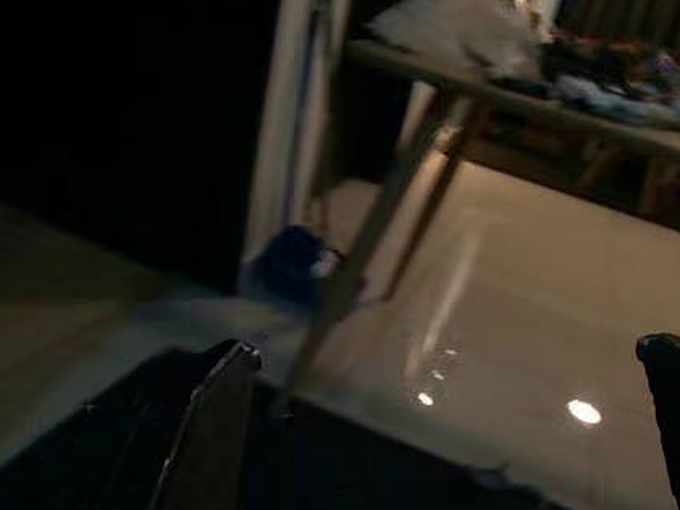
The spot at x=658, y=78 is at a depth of 125 centimeters.
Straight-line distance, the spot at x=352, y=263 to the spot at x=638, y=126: 55 centimeters.
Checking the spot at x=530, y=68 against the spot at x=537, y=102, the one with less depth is the spot at x=537, y=102.
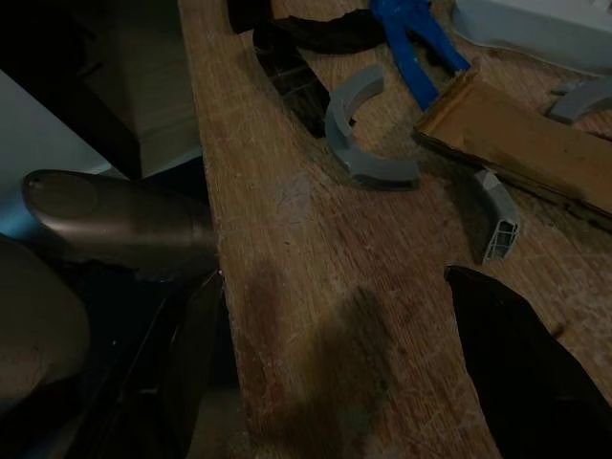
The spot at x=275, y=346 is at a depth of 16 centimeters.
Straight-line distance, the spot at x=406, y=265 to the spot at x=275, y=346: 6 centimeters.
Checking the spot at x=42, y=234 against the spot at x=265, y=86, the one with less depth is the spot at x=265, y=86.
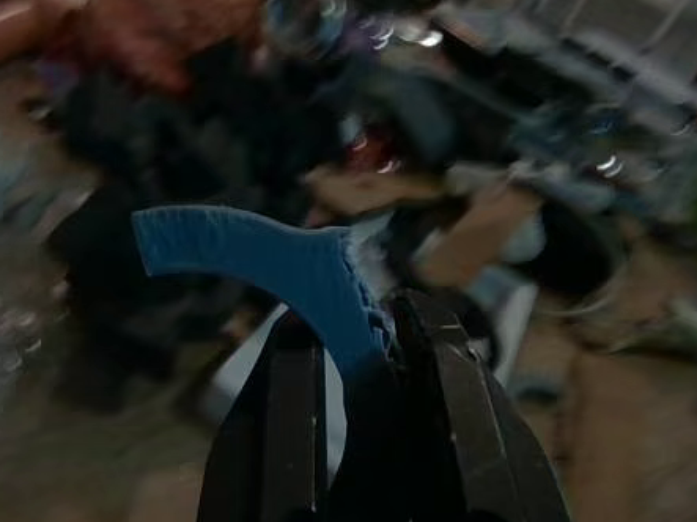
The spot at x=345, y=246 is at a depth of 9 centimeters.
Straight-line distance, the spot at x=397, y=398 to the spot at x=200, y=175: 19 centimeters.
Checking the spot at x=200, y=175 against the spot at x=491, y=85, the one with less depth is the spot at x=200, y=175.
